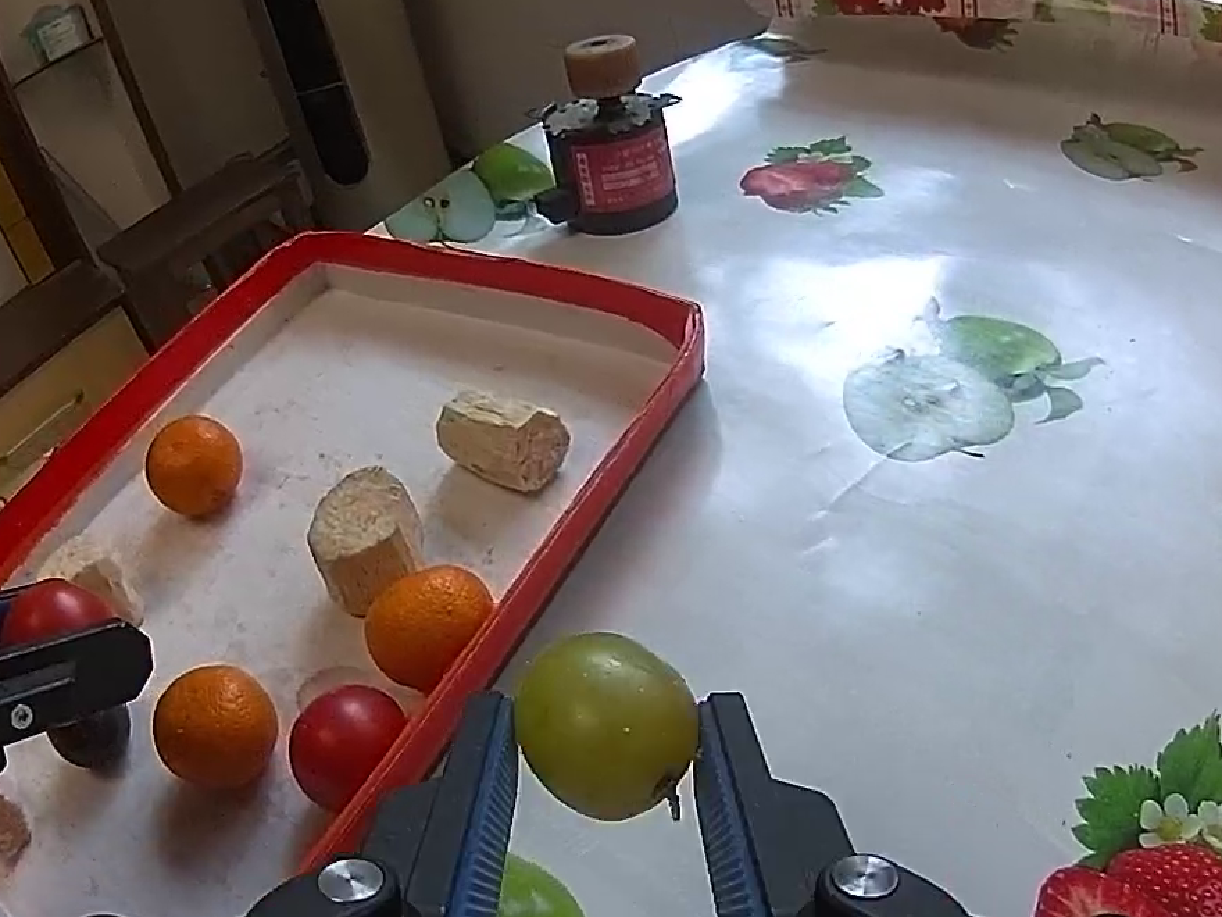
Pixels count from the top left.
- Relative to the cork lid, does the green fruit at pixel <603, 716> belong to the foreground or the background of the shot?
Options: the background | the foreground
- the foreground
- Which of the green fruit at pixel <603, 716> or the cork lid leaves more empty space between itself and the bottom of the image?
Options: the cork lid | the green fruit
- the cork lid
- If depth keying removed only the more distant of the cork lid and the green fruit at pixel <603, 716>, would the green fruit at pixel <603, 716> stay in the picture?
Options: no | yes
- yes
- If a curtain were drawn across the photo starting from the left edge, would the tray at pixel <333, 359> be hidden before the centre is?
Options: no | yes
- yes
